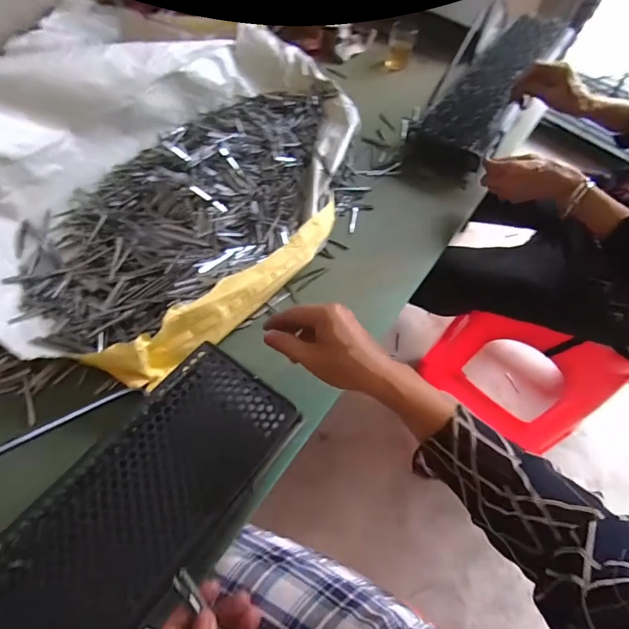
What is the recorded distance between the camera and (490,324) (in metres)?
0.915

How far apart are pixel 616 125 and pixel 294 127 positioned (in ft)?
2.069

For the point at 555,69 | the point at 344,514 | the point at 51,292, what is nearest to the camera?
the point at 51,292

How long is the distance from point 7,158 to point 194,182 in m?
0.272

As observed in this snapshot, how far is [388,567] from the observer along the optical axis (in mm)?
1030

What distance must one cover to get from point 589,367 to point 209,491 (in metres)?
0.755

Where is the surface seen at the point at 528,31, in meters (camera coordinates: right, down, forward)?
(0.496, -0.656, 0.948)

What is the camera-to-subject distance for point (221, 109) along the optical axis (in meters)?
0.858

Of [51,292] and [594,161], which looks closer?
[51,292]

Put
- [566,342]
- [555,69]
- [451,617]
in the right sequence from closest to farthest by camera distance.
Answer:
[555,69] → [566,342] → [451,617]

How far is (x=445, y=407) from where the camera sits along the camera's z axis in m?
0.341

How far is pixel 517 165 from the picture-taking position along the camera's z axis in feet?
2.130

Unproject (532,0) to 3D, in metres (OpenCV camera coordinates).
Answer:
(0.893, -1.290, 1.676)

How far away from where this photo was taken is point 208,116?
829 millimetres

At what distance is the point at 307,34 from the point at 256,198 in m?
0.684

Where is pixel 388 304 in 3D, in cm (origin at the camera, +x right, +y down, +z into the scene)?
(11.2, -1.4, 62.0)

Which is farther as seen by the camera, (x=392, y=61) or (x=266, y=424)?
(x=392, y=61)

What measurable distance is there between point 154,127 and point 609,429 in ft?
4.670

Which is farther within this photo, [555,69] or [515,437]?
[515,437]

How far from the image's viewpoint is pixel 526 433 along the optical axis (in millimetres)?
1003

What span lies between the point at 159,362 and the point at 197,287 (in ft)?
0.386

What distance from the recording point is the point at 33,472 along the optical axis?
1.756 ft

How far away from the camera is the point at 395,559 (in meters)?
1.034
